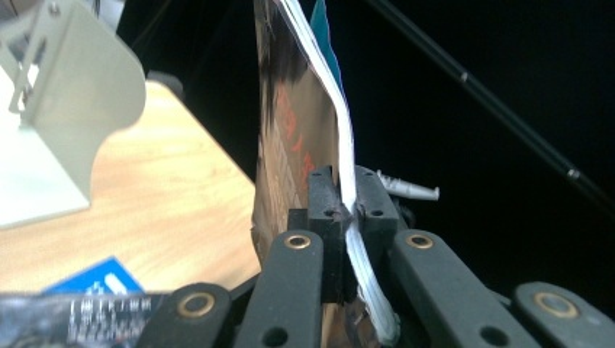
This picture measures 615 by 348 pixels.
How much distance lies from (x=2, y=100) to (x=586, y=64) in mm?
1258

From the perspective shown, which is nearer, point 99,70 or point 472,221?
point 99,70

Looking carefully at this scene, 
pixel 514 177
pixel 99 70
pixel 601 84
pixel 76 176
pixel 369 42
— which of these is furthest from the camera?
pixel 369 42

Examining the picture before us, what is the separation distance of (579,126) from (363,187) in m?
1.133

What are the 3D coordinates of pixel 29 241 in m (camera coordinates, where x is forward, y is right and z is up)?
(0.288, -0.257, -0.062)

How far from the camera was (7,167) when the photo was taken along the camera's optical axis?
0.320 metres

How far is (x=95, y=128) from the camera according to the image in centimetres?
33.1

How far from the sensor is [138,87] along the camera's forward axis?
0.977 ft

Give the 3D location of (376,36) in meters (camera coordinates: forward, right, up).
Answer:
(1.107, 0.239, 0.484)

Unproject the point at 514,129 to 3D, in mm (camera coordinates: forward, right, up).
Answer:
(978, 644, 138)

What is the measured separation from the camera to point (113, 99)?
12.33 inches

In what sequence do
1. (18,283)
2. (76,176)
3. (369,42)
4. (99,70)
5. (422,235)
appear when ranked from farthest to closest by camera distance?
1. (369,42)
2. (76,176)
3. (99,70)
4. (18,283)
5. (422,235)

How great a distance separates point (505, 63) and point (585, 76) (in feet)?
0.660

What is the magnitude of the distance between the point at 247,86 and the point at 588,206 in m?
1.366

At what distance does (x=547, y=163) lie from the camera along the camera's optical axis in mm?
962

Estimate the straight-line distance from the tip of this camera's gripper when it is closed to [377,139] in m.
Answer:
1.101

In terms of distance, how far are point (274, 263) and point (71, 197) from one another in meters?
0.374

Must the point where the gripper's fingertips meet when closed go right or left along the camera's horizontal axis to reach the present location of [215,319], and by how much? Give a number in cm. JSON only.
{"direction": "left", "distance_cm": 2.5}

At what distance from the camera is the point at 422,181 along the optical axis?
44.69 inches

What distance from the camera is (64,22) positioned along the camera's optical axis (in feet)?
1.043

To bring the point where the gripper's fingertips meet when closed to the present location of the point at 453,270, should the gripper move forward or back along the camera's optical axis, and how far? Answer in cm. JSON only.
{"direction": "back", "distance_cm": 5.2}

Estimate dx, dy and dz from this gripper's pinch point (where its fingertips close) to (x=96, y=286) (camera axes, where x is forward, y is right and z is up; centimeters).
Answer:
(14.3, -18.4, -8.5)

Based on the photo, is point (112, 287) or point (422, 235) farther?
point (112, 287)

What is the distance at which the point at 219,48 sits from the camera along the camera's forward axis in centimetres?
153.6

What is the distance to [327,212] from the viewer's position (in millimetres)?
82

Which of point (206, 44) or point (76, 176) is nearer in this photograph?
point (76, 176)

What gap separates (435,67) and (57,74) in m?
1.017
